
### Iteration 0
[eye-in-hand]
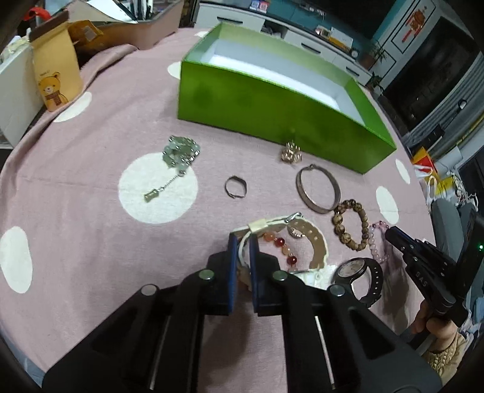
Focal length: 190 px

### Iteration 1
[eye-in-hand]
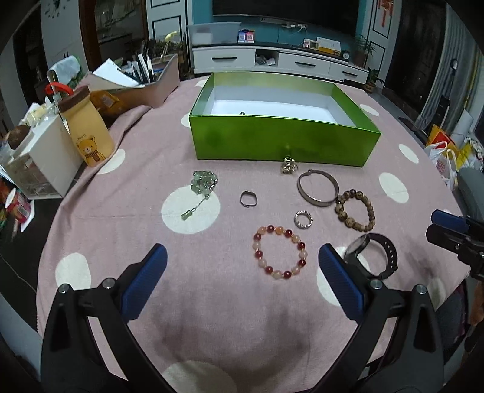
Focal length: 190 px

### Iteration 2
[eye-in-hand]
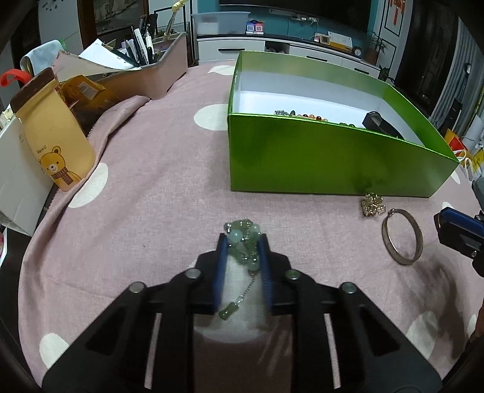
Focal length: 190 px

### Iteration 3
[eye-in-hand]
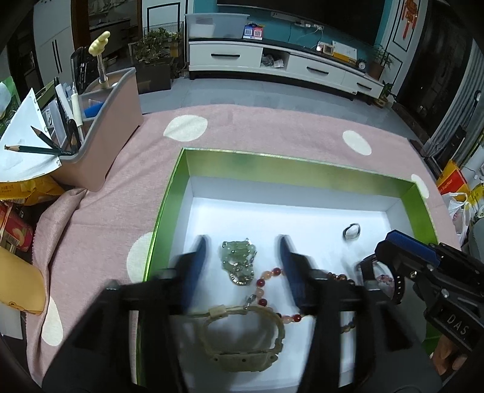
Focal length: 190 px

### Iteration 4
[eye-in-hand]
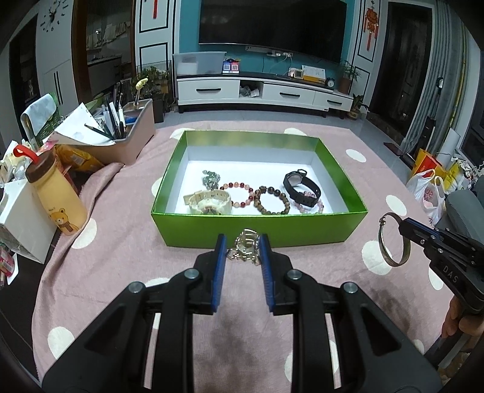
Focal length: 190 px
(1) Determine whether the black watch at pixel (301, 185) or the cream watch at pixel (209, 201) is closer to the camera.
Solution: The cream watch.
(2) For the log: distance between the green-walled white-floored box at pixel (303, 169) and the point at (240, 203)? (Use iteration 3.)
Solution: 3.1 in.
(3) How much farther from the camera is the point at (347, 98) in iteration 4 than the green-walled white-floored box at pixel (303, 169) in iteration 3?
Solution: 65.8 in.
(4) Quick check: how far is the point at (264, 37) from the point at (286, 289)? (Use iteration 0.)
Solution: 14.0 in.
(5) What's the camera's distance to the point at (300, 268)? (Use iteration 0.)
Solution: 6.0 in.
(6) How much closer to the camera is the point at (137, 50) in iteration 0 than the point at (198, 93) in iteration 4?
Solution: 52.7 in.
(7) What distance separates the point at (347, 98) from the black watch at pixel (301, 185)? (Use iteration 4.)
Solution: 87.3 in.
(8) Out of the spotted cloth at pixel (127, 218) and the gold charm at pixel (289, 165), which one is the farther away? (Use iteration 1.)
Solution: The gold charm.
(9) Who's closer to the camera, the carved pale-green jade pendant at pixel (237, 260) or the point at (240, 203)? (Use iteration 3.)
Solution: The carved pale-green jade pendant at pixel (237, 260).
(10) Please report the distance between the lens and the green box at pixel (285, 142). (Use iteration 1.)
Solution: 9.4 in.
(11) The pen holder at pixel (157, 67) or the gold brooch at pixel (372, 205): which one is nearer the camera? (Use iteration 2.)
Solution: The gold brooch.
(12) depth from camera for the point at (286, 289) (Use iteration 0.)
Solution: 2.5 in.
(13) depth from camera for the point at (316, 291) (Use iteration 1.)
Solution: 6.2 in.
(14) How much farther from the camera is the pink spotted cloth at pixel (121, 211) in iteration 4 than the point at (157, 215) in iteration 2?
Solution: 5.1 in.
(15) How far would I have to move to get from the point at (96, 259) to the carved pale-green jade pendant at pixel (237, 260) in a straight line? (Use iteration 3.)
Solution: 6.0 in.
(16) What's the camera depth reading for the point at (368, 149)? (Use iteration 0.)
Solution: 7.6 in.
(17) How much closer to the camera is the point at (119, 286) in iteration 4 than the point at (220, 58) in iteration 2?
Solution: 46.8 in.
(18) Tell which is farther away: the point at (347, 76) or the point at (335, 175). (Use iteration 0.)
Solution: The point at (347, 76).
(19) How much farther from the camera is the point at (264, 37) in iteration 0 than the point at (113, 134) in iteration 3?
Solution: 1.5 in.
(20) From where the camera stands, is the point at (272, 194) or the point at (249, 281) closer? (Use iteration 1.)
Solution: The point at (249, 281).
